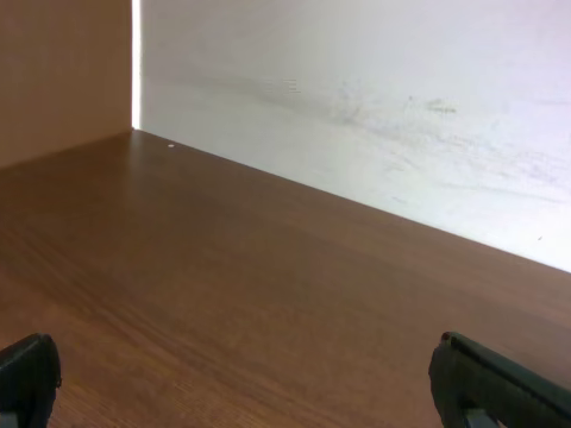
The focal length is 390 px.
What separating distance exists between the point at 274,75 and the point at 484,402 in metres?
0.598

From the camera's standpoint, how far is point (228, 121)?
26.54 inches

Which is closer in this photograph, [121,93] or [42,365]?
[42,365]

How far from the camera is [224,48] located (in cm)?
62.8

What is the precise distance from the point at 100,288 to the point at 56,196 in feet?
0.650

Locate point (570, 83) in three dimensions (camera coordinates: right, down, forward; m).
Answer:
(0.341, -0.157, 0.491)

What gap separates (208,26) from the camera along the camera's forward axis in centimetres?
62.3

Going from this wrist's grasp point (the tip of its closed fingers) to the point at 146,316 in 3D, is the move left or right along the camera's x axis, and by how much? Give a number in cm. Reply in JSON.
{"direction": "left", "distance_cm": 11.1}

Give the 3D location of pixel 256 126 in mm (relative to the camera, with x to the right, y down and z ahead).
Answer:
(-51, -149, 658)

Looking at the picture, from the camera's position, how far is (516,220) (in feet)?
1.866

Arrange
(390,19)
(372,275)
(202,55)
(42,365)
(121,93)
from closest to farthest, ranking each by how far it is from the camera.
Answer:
(42,365) → (372,275) → (390,19) → (202,55) → (121,93)

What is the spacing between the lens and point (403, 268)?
1.598ft

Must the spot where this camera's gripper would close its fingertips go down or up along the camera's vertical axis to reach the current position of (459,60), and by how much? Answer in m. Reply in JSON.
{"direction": "up", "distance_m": 0.235}

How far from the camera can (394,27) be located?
533mm

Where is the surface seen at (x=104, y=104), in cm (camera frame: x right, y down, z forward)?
(-32.1, -19.5, 65.6)

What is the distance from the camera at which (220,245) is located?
44.7cm

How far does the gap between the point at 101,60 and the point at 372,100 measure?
1.459 ft

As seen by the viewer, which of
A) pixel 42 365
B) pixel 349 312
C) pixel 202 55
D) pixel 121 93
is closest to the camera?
pixel 42 365

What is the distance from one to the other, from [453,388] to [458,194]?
0.542 meters

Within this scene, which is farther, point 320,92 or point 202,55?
point 202,55

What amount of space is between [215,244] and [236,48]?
1.150 feet

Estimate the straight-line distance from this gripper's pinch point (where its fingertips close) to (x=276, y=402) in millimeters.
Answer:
212

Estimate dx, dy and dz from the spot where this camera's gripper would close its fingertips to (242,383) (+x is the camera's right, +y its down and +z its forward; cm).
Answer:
(-2.4, 9.3, 19.2)

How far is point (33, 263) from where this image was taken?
0.351 meters

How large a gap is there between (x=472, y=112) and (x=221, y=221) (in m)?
0.366

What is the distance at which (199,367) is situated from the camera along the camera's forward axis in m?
0.290

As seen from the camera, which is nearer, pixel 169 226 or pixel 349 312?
pixel 349 312
